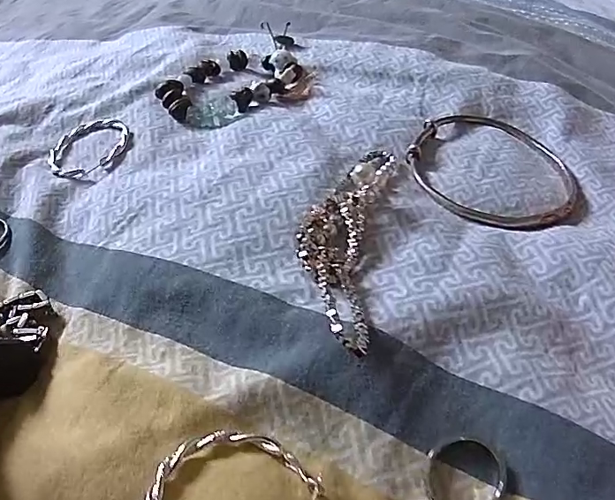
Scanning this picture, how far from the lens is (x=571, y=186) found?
20.4cm

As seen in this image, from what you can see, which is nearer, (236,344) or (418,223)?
(236,344)

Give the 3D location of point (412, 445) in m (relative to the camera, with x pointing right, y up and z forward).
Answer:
(0.026, -0.046, 0.124)

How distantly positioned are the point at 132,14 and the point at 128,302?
336 millimetres

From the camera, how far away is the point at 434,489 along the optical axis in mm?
116

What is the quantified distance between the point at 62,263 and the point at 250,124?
0.102 m

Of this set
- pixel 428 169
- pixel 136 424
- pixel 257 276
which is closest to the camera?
pixel 136 424

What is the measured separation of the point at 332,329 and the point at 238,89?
0.511 feet

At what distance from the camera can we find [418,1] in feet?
1.241

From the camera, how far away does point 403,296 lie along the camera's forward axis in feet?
0.519

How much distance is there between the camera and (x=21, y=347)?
5.72 inches

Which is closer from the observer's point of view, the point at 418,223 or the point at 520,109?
the point at 418,223

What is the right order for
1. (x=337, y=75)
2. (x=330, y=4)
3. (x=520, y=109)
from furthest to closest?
(x=330, y=4)
(x=337, y=75)
(x=520, y=109)

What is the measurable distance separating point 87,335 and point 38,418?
0.101 ft

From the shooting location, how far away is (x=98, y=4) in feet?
1.497

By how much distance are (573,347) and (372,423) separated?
2.64 inches

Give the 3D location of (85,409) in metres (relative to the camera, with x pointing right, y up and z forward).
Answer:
(-0.060, -0.042, 0.133)

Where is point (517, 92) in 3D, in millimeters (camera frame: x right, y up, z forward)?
(104, 82, 249)

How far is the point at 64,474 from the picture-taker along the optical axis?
0.118 meters

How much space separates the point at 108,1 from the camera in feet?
1.513

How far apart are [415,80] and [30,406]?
0.223 m

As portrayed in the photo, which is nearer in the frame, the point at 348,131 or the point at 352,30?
the point at 348,131

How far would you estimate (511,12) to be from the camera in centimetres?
37.3
